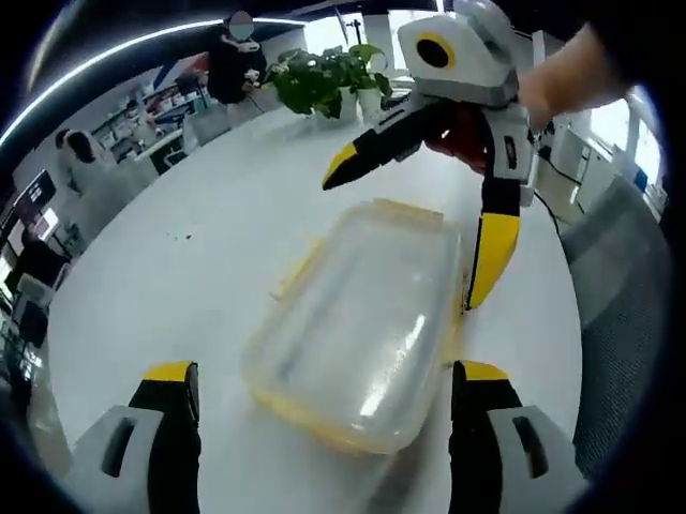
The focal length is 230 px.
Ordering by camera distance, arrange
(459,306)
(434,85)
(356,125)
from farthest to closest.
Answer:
(356,125) → (459,306) → (434,85)

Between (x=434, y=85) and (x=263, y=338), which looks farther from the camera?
(x=263, y=338)

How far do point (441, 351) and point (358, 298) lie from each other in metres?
0.094

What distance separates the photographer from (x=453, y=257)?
23.5 centimetres

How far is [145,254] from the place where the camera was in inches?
12.91

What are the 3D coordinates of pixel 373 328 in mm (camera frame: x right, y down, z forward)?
(34, 61, 195)

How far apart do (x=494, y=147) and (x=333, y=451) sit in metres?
0.234

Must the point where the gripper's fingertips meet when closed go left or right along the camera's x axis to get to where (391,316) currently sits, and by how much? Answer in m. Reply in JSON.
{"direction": "right", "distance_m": 0.054}

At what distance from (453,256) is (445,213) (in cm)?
8.1

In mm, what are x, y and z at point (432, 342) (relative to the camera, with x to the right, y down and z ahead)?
(84, 72, 176)

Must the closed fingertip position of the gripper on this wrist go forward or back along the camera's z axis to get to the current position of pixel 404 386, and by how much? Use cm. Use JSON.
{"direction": "forward", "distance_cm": 3.0}

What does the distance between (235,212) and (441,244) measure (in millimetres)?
319

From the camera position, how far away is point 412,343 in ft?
0.587

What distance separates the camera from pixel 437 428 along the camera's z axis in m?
0.125

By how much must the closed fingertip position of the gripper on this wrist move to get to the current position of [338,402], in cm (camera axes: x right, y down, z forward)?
(0.5, 6.1, 2.9)

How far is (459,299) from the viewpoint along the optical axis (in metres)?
0.199

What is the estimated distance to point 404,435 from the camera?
0.415 feet

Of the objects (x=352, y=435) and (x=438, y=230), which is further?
(x=438, y=230)

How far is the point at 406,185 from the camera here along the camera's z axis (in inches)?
13.44

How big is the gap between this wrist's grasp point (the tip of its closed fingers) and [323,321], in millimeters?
82

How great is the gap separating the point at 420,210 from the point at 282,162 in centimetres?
33.0

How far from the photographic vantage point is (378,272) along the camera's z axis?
0.235 m

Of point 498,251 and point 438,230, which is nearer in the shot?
point 498,251

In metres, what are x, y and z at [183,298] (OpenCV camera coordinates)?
(-0.196, 0.050, 0.243)

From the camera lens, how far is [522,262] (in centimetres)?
21.4

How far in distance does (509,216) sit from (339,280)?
175mm

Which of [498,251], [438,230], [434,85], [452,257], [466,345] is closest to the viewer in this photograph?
[498,251]
